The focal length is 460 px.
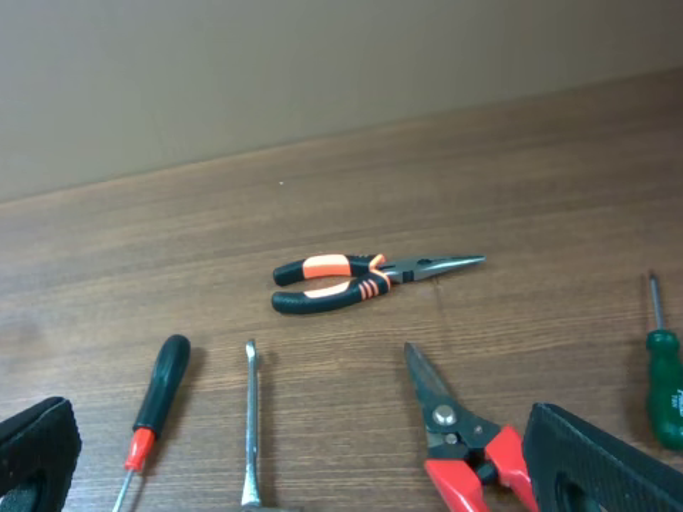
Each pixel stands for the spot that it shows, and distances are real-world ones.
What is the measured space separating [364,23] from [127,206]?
1.170 feet

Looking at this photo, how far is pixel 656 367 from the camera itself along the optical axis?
0.874 feet

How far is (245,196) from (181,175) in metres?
0.132

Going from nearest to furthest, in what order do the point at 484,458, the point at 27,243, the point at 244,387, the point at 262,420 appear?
the point at 484,458 < the point at 262,420 < the point at 244,387 < the point at 27,243

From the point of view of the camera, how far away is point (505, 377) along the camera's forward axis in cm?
28.5

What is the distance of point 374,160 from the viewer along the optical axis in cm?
53.9

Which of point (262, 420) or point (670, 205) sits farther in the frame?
point (670, 205)

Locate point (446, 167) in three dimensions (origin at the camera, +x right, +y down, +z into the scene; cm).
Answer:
(10.9, -9.4, 49.8)

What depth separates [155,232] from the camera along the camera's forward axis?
0.487 metres

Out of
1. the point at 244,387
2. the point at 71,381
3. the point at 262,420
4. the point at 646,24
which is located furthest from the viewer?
the point at 646,24

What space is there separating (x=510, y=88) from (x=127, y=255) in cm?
50.1

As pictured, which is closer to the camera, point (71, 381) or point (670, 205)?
point (71, 381)

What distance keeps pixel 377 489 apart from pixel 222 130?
0.486 meters

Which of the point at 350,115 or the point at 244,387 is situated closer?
the point at 244,387

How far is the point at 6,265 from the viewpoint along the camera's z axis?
1.582 feet

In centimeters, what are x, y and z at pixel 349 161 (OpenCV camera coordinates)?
(0.8, -11.2, 54.7)

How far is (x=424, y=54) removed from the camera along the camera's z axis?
22.15 inches

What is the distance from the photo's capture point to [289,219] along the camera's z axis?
46.4 centimetres

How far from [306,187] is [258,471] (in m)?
0.323

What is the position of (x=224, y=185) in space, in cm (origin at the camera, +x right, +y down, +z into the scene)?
(-14.3, -8.5, 54.9)

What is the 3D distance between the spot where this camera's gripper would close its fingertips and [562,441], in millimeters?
49

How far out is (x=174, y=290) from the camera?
15.75 inches

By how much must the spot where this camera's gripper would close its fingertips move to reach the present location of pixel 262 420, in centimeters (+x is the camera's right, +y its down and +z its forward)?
(-4.1, 6.8, 19.0)

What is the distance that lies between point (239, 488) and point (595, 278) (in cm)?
27.5

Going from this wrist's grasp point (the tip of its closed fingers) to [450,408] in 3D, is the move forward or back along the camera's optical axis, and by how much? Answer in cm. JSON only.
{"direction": "forward", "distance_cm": 16.5}

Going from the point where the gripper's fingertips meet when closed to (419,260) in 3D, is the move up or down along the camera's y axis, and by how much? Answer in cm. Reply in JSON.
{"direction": "up", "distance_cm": 3.1}

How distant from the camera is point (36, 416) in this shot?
0.077 meters
